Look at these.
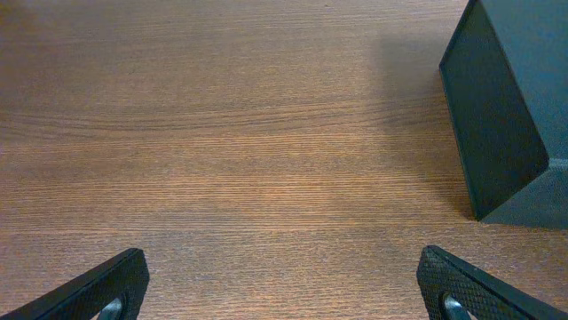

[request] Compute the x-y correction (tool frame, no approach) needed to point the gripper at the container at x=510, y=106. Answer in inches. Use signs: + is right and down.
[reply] +5.9, -0.8
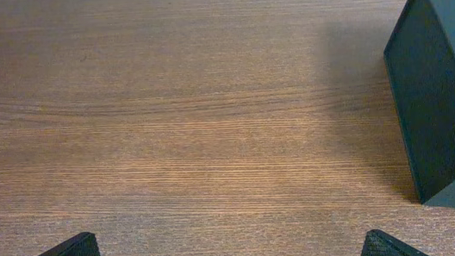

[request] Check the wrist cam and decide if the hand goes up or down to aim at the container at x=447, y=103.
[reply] up
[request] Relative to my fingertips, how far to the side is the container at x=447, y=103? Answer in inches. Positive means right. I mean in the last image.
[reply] +5.9
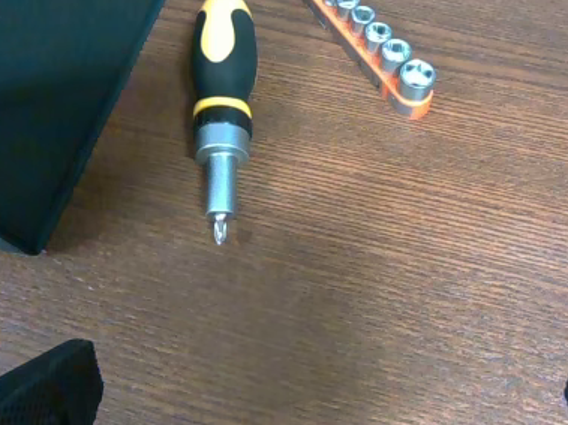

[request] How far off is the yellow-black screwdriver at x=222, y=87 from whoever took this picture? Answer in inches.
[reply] 7.9
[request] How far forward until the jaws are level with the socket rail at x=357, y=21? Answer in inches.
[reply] 7.0
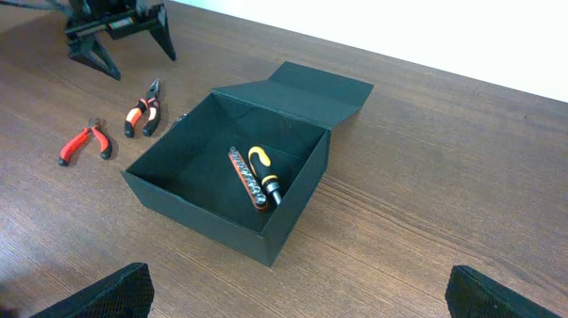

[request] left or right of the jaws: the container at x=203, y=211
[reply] left
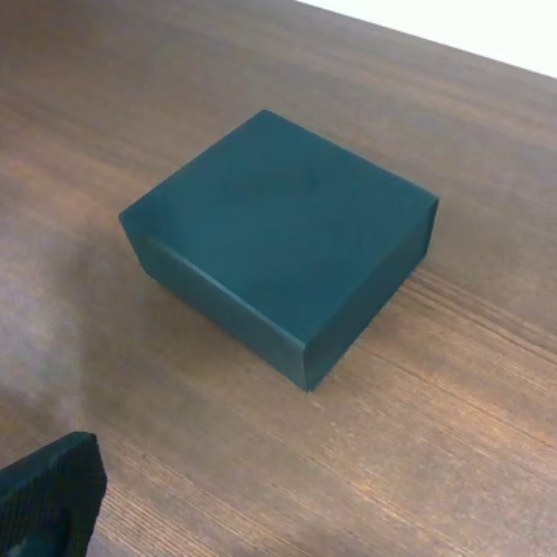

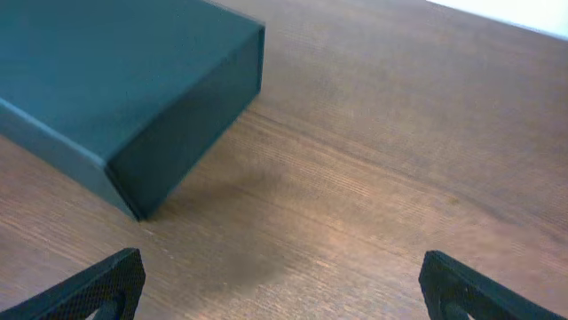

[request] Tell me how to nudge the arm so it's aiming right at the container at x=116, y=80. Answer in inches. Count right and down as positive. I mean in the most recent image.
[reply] -4.6, -1.5
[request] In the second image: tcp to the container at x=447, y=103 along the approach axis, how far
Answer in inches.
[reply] 4.6
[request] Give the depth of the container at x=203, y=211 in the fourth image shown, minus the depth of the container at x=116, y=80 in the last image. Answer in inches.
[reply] 5.4
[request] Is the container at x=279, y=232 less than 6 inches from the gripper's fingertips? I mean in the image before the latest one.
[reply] No.
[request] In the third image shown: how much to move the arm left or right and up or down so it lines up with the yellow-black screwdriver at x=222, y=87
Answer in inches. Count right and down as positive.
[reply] -1.8, -1.0
